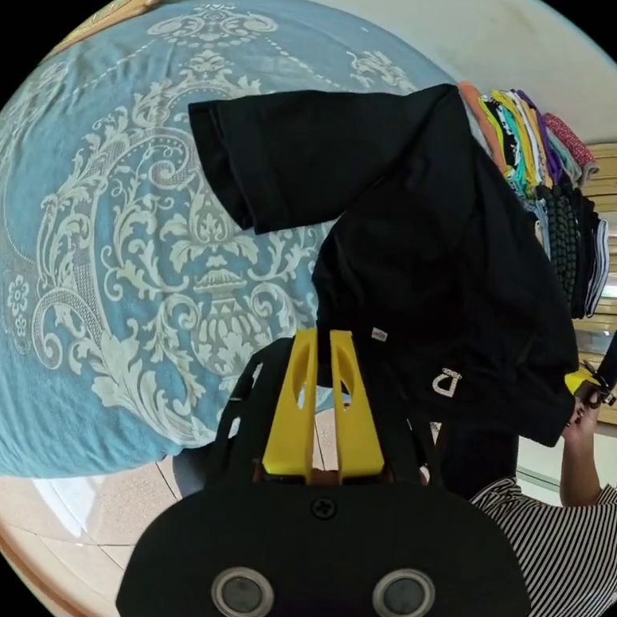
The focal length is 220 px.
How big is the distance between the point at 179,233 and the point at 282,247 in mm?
94

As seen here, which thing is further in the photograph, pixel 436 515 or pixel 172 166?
pixel 172 166

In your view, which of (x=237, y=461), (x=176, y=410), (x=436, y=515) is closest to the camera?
(x=436, y=515)

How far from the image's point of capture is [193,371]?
0.174 meters

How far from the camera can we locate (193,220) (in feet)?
0.586

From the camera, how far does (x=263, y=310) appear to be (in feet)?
0.654

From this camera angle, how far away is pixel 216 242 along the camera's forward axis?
0.187 m

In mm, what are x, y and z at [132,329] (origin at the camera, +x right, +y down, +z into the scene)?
(-148, 13, 155)

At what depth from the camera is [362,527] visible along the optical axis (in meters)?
0.035

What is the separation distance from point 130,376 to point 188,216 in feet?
0.482

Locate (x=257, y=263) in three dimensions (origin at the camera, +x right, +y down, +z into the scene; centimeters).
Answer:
(-4.6, -4.2, 20.0)

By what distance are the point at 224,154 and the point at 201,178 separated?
3.5cm

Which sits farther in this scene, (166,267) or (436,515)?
(166,267)

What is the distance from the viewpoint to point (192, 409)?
170 mm

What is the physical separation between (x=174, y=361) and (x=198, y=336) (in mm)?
30

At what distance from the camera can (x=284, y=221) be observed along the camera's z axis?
0.684 feet

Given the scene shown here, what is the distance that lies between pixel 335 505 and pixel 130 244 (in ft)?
0.734

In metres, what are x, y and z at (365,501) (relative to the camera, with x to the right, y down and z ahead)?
(0.014, 0.048, 0.041)

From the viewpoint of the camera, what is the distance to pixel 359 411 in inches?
2.90

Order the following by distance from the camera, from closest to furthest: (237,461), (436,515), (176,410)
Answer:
(436,515) < (237,461) < (176,410)

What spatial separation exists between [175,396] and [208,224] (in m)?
0.152

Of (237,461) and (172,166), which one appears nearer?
(237,461)

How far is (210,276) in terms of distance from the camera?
183mm
